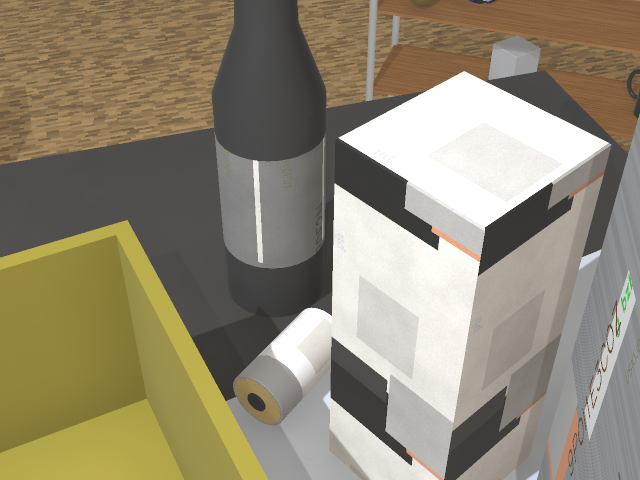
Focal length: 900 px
Q: How do the box located at (453, 279) and the battery located at (286, 368) compare, which is closer to the camera?
A: the box
Q: Estimate the camera's range to pixel (595, 124). Say it as you would aloud.
A: seventy centimetres
Q: How far does the box located at (453, 279) sit from the battery located at (286, 368)? Say it as you would aloud.
A: seventeen centimetres
Q: camera to pixel (133, 392) distance pls
Say it as you would aloud.
A: forty-eight centimetres
Q: Pixel (409, 117) and pixel (595, 124): distance? Say it as you would aloud.
A: forty centimetres
Q: What depth would a depth sensor at the camera report for pixel (171, 247)? Say it as you would aloud.
A: fifty-nine centimetres
Q: Between pixel (329, 117) and pixel (441, 320), what's closest to the camera?
A: pixel (441, 320)
Q: Camera-to-pixel (409, 117) range? Say it as you would aloud.
A: thirty-five centimetres
